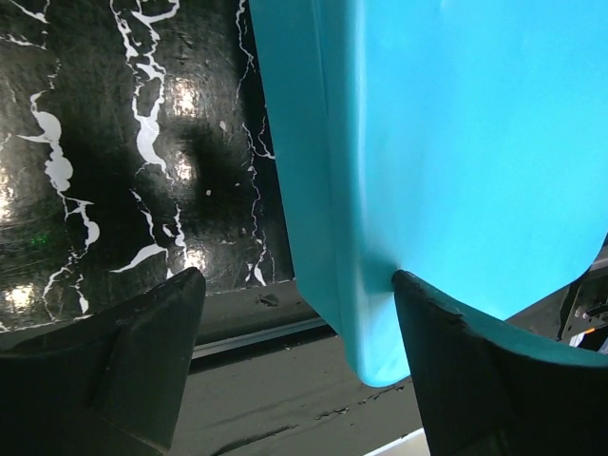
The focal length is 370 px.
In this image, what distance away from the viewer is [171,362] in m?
0.116

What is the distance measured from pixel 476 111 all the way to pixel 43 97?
0.153 m

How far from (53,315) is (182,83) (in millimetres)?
110

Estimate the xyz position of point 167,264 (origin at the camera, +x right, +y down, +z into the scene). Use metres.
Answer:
(-0.063, 0.015, 0.168)

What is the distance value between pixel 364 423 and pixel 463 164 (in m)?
0.213

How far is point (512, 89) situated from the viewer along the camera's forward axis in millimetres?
136

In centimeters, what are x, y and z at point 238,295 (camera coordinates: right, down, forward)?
(-3.6, 3.5, 20.1)

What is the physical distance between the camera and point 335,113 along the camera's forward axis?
0.115 metres

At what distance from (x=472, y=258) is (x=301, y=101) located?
100 millimetres

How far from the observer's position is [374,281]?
0.139 meters

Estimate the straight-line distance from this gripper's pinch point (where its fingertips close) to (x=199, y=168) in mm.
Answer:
65

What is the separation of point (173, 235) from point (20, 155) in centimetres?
6.2

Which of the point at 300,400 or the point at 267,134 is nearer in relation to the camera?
the point at 267,134

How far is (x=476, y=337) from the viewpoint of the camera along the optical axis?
84 mm

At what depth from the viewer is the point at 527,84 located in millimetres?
139

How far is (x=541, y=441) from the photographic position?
0.065 m

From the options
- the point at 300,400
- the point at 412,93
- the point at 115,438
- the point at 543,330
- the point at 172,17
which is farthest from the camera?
the point at 543,330

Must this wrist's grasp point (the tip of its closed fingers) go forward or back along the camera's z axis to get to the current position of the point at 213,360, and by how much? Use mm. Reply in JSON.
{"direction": "forward", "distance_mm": 51}

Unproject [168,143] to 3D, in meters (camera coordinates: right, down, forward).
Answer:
(-0.056, -0.036, 0.152)

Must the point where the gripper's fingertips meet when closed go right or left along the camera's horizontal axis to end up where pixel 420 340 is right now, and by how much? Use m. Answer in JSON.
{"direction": "right", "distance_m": 0.040}

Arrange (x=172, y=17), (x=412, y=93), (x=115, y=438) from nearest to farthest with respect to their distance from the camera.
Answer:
(x=115, y=438) < (x=412, y=93) < (x=172, y=17)

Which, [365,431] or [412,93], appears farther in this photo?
[365,431]

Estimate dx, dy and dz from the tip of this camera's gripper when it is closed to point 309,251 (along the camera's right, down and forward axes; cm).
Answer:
(0.4, -1.1, 1.3)

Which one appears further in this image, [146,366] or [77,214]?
[77,214]

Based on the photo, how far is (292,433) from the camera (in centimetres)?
23.9

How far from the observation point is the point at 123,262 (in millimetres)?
159

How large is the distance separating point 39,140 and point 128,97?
35mm
